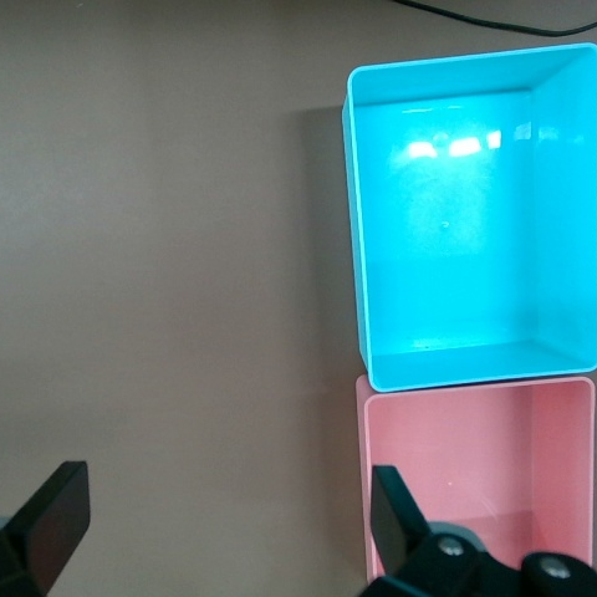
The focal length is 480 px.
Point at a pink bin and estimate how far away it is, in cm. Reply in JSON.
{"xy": [493, 459], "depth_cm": 60.7}
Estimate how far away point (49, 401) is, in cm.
60.1
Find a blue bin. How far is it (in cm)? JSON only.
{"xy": [474, 152], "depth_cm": 56.0}
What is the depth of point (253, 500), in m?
0.618
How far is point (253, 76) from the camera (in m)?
0.549
